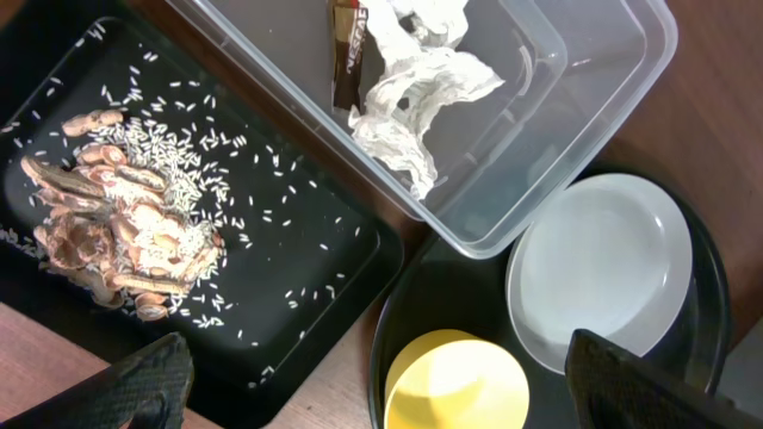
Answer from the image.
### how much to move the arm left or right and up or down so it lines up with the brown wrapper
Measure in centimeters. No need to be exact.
Left by 2 centimetres, up by 7 centimetres.

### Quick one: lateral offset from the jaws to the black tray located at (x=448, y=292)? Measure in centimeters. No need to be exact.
Right by 6 centimetres.

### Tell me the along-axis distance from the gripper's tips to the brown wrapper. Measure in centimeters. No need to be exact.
21 centimetres.

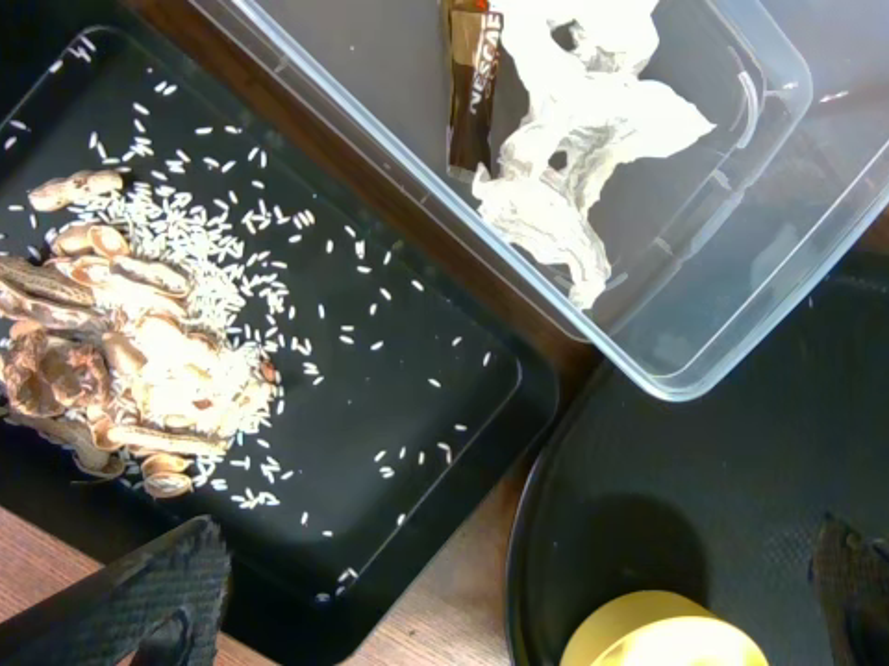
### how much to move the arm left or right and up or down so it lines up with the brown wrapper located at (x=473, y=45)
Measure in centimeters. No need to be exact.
Left by 2 centimetres, up by 7 centimetres.

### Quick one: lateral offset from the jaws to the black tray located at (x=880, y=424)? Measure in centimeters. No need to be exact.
Right by 22 centimetres.

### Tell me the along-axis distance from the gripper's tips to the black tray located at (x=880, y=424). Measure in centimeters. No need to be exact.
24 centimetres.

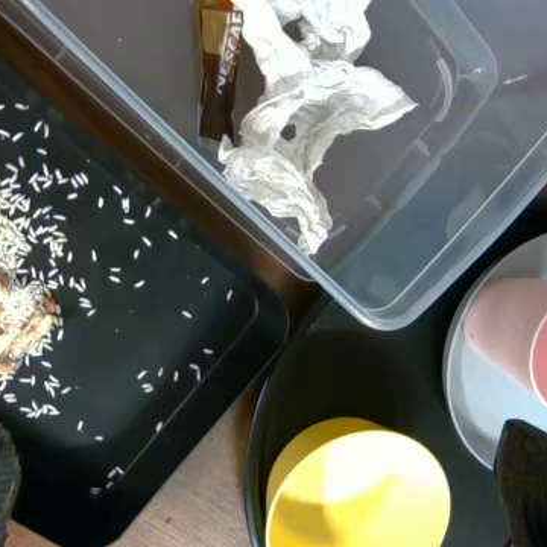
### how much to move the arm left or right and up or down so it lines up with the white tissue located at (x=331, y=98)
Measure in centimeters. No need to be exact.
Right by 4 centimetres, up by 4 centimetres.

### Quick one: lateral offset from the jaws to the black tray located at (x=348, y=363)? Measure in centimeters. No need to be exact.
Right by 6 centimetres.

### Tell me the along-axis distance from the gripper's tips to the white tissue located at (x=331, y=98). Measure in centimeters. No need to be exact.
23 centimetres.

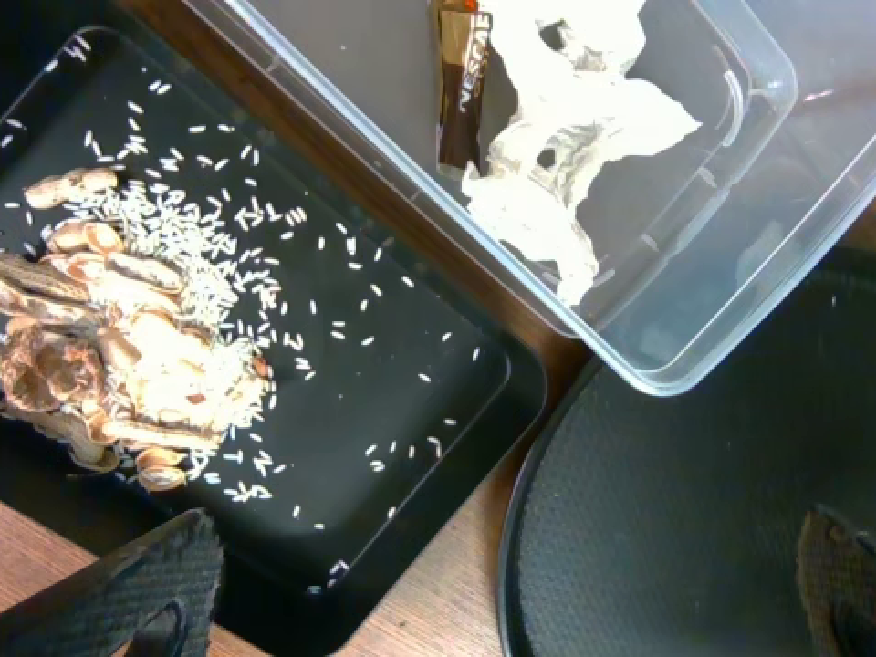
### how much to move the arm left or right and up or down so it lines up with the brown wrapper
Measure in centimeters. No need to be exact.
Left by 2 centimetres, up by 5 centimetres.

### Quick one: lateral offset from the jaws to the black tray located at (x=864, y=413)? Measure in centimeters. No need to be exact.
Right by 22 centimetres.

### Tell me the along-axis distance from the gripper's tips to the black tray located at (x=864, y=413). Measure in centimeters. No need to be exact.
24 centimetres.

